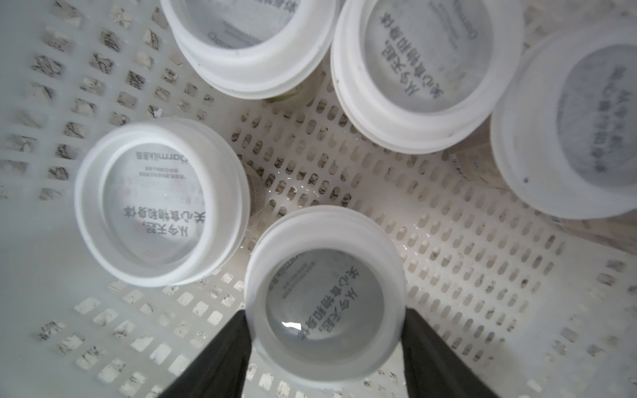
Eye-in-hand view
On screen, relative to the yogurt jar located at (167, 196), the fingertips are lower.
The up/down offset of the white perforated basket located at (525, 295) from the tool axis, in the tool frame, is 4.8 cm down.
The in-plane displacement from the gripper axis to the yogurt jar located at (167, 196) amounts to 6.8 cm left and 4.4 cm up.
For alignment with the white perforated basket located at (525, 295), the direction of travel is right.
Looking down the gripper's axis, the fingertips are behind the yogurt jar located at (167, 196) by 2.5 cm.
